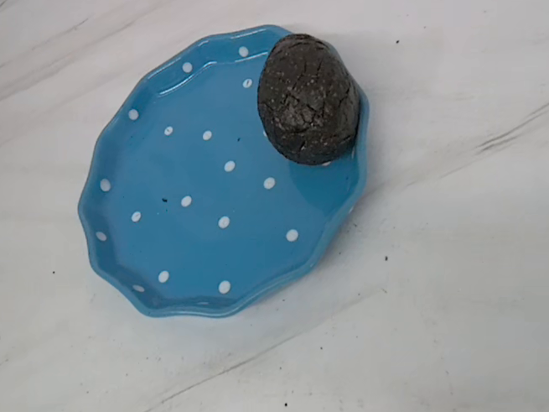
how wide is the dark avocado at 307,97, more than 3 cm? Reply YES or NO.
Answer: YES.
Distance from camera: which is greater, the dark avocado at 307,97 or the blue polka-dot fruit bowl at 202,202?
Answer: Looks like the blue polka-dot fruit bowl.
